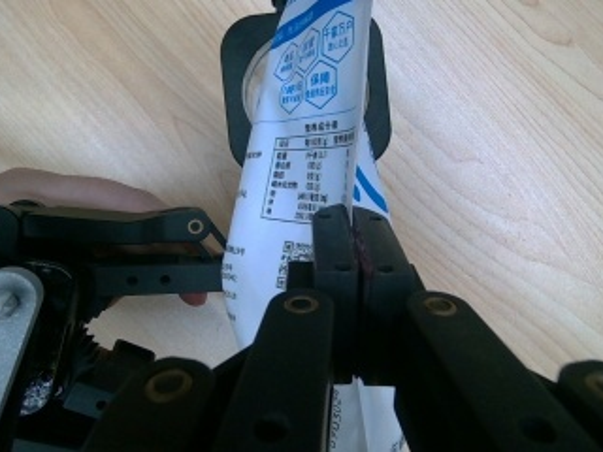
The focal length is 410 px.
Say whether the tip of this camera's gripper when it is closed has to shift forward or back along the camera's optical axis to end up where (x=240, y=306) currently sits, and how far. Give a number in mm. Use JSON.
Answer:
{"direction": "forward", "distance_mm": 32}

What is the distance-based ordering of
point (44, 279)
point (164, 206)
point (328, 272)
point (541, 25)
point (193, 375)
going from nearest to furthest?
point (193, 375) < point (328, 272) < point (44, 279) < point (164, 206) < point (541, 25)

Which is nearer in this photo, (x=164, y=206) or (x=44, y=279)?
(x=44, y=279)

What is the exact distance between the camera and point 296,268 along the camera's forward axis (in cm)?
9.2

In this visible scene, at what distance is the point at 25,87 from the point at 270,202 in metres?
0.228

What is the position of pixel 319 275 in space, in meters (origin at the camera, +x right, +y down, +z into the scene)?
(0.004, 0.010, 0.080)

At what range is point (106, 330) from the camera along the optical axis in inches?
10.73

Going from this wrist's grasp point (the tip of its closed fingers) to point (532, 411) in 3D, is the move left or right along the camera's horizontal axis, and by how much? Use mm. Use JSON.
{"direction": "right", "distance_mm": 17}

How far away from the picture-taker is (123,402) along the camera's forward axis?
0.174 feet

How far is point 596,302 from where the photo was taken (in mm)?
264

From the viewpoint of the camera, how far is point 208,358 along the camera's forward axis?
0.886 ft

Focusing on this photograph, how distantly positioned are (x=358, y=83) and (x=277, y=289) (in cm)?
7.0

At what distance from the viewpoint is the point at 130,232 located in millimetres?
132

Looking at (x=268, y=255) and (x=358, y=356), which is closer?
(x=358, y=356)

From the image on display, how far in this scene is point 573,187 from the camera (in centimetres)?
26.2

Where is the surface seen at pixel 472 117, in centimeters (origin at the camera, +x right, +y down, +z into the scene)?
(11.1, -7.0, 26.2)

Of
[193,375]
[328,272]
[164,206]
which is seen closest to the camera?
[193,375]

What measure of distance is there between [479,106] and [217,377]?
25.8 centimetres

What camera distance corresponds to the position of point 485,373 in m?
0.056

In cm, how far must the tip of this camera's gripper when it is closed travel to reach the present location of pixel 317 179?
2.8

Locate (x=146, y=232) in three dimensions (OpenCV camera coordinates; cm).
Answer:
(-5.0, 0.2, 13.4)

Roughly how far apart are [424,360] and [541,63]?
0.886 ft

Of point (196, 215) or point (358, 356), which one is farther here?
point (196, 215)

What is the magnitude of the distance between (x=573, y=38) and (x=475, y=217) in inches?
5.21

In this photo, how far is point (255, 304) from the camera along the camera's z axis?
141 millimetres

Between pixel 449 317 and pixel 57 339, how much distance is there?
119 mm

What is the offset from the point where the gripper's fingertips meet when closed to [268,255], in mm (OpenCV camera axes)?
(-23, 4, 31)
